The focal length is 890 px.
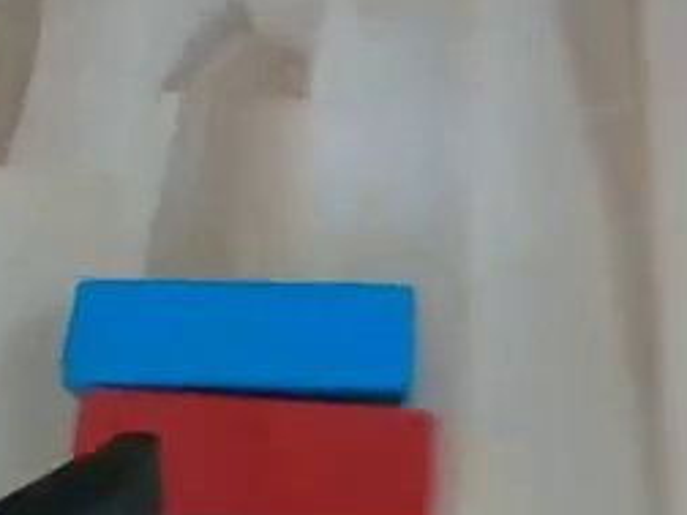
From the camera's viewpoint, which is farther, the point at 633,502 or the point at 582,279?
the point at 582,279

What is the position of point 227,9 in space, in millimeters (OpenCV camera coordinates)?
(-32, -68, 253)

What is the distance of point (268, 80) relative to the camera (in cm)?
24.2

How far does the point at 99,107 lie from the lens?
23.9 centimetres

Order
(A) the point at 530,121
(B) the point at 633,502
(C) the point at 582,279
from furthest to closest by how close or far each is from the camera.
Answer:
1. (A) the point at 530,121
2. (C) the point at 582,279
3. (B) the point at 633,502

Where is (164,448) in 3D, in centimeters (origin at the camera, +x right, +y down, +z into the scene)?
(-3.7, 4.0, 18.5)

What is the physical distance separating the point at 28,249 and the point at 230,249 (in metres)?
0.049

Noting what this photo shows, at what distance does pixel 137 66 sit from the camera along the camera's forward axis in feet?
0.803

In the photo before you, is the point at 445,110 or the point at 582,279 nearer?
the point at 582,279

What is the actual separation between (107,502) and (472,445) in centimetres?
12.2

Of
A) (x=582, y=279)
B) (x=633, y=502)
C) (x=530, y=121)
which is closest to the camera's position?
(x=633, y=502)

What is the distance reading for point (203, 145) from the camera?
23.3cm

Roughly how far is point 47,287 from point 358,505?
9.3 cm

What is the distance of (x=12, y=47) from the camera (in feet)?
0.815

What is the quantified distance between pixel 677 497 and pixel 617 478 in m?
0.014

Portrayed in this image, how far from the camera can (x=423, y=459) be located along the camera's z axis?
184 mm

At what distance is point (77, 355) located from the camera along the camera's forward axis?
0.633ft

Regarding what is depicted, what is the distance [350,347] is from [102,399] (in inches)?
2.11

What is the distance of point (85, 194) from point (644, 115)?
0.146 metres

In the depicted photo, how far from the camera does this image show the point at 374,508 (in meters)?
0.181

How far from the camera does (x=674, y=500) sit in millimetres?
190

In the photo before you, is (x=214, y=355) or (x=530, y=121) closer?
(x=214, y=355)

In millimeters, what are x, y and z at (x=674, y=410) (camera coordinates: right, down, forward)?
(77, 35, 199)
